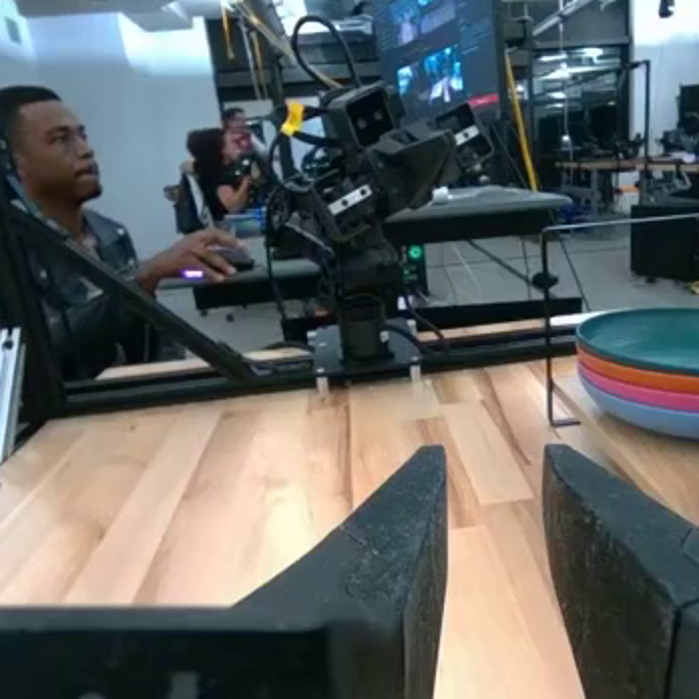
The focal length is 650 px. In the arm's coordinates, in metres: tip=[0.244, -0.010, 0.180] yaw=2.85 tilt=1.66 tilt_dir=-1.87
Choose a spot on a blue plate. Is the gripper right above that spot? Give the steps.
Blue plate: pixel (673, 422)
Where the gripper would land: below the picture
Error right in the picture: about 0.133 m
Error up in the picture: about 0.299 m
Picture right, in the arm's axes = (cos(yaw), sin(yaw)) = (cos(2.85), sin(2.85)) = (-0.958, 0.287)
Picture up, in the arm's axes = (-sin(yaw), cos(yaw)) = (-0.287, -0.958)
Move = error right * picture right + error up * picture up = 0.133 * (-0.958, 0.287) + 0.299 * (-0.287, -0.958) = (-0.213, -0.248) m
Goal = tip + move = (0.244, -0.010) + (-0.213, -0.248) = (0.031, -0.258) m
Distance to move = sqrt((-0.213)^2 + (-0.248)^2) = 0.327 m
Lined up (within 0.02 m)? 0.327 >= 0.02, so no
